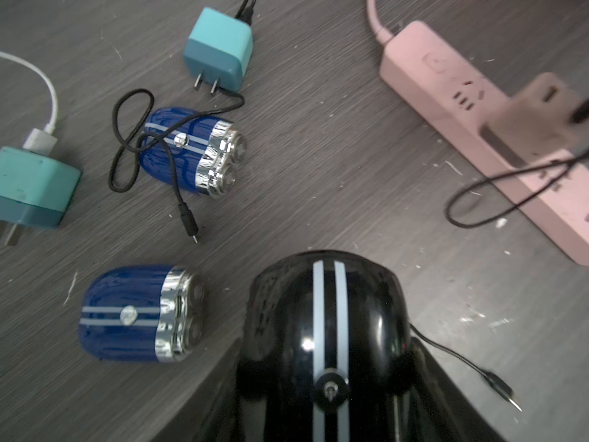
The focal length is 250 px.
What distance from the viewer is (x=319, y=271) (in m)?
0.07

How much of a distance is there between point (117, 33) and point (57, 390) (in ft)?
0.88

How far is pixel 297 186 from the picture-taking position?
0.20m

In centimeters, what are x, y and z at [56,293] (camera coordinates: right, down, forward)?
(-17.0, 4.9, 20.2)

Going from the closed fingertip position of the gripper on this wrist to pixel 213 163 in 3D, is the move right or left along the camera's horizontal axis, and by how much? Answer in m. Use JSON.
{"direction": "left", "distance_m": 0.066}

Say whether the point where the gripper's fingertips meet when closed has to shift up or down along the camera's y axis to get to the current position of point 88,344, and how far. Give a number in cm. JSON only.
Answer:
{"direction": "down", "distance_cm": 2.1}

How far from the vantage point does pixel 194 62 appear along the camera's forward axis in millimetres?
196

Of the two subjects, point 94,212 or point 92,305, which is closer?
point 92,305

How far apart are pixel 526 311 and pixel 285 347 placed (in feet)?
0.70

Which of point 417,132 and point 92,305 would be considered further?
point 417,132

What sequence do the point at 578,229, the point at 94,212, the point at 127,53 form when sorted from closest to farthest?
the point at 578,229 → the point at 94,212 → the point at 127,53

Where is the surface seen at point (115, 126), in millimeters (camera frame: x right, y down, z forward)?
(-136, -68, 205)

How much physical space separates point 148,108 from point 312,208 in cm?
15.8

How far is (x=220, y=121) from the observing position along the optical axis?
18.2 centimetres

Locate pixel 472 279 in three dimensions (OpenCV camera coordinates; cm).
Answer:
(14.0, 4.3, 18.1)

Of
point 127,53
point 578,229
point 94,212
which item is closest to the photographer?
point 578,229

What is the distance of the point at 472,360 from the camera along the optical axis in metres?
0.17

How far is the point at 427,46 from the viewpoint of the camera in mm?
184

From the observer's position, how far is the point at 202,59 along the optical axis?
192 mm

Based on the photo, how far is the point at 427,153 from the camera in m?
0.20

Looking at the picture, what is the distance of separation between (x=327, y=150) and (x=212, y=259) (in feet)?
0.40

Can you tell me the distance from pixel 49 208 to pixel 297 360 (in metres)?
0.23

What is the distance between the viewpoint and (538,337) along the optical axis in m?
0.17

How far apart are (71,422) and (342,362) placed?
221 millimetres

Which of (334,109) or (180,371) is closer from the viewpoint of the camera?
(180,371)

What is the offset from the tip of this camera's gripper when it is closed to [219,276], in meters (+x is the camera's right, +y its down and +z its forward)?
(-0.066, -0.009, 0.099)

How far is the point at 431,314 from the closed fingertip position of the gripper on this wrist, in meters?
0.13
